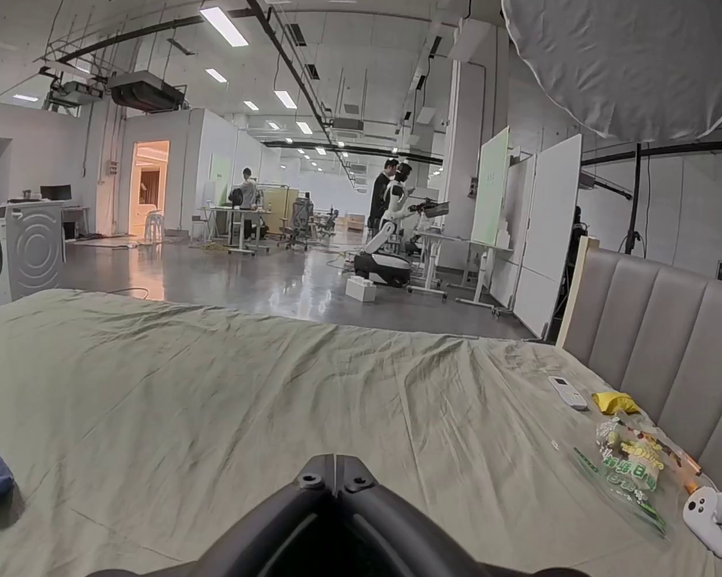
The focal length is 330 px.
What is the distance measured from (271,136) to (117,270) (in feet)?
16.744

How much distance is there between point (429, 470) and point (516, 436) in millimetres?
199

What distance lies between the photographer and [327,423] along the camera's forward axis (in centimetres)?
48.1

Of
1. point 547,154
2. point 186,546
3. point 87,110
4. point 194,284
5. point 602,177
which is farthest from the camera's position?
point 602,177

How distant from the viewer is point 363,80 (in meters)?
6.949

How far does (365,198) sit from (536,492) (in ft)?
23.750

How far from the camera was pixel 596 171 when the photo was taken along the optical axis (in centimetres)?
743.7

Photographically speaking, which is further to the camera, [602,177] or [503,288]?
[602,177]

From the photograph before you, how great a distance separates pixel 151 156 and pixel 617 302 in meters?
8.332

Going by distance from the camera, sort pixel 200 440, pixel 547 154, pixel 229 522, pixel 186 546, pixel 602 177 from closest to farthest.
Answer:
pixel 186 546 → pixel 229 522 → pixel 200 440 → pixel 547 154 → pixel 602 177

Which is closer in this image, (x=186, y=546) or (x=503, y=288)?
(x=186, y=546)

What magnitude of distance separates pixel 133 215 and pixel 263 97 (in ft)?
13.364

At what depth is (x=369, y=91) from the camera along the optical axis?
7.173 m

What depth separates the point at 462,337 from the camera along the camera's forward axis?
3.271 feet

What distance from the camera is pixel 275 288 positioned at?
3.440 meters

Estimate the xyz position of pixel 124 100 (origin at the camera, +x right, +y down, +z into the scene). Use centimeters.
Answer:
(-481.3, -411.8, 500.8)

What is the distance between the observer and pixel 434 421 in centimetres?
52.1

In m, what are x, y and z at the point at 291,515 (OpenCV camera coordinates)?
(-0.017, 0.058, 0.070)

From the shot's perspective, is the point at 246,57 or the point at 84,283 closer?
the point at 84,283

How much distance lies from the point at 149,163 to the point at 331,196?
4337mm

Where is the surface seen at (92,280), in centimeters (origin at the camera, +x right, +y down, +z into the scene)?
(-309.8, -16.4, 297.4)

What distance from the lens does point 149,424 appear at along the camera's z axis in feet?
1.270

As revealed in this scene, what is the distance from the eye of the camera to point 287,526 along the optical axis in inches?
2.58
